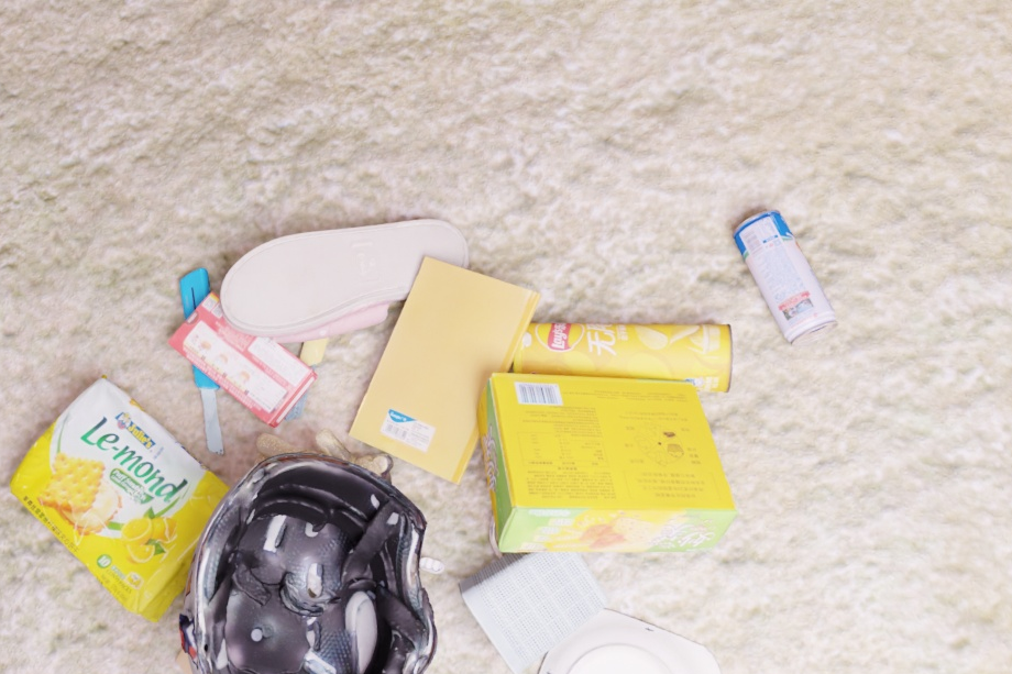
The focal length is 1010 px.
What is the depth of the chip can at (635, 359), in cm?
101.4
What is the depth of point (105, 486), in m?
1.024
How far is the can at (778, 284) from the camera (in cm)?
101.7
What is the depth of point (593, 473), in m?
0.894
